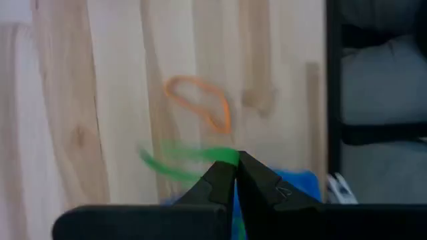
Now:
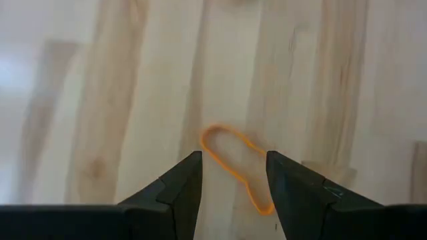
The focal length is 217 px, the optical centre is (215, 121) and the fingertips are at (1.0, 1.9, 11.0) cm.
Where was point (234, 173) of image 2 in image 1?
[196, 110]
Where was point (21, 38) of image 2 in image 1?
out of view
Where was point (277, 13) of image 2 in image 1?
out of view
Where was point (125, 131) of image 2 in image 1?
[96, 98]
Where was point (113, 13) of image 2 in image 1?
out of view
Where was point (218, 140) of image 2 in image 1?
[178, 87]
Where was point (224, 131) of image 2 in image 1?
[181, 80]
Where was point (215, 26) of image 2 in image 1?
out of view
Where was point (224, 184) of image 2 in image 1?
[190, 119]
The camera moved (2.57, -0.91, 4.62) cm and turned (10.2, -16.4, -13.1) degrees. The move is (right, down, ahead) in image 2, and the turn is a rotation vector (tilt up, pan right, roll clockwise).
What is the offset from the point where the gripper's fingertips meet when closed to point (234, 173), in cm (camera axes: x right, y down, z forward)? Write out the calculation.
In image 1: (196, 110)
Lens distortion: small
Without the rotation = (196, 110) rotated by (-10.2, 16.4, 13.1) degrees = (257, 152)
Shift in x = 257 - 234 = 23 px
Pixels from centre = 257 - 215 = 42 px
Depth = (focal length * move right - pixels from centre * move ahead) / shift = (217 * 2.57 - 42 * 4.62) / 23 = (557.69 - 194.04) / 23 = 363.65 / 23 = 15.8 cm
Right of the camera = (x - centre x) * depth / focal length = (234 - 215) * 15.8 / 217 = 1.4 cm
Down from the camera = (y - centre y) * depth / focal length = (173 - 121) * 15.8 / 217 = 3.8 cm
From the fingertips = (right, down, depth) - fingertips = (1.4, 3.8, 15.8) - (1.0, 1.9, 11.0) = (0.4, 1.9, 4.8) cm
Between the fingers? no
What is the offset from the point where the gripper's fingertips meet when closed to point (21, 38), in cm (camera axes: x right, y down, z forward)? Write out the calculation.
In image 1: out of view, so can't triangulate
Estimated depth: about 18.0 cm
Right of the camera: about -16.3 cm
Down from the camera: about -7.0 cm
From the fingertips = (right, down, depth) - fingertips = (-16.3, -7.0, 18.0) - (1.0, 1.9, 11.0) = (-17.3, -8.9, 7.0) cm
Between the fingers? no
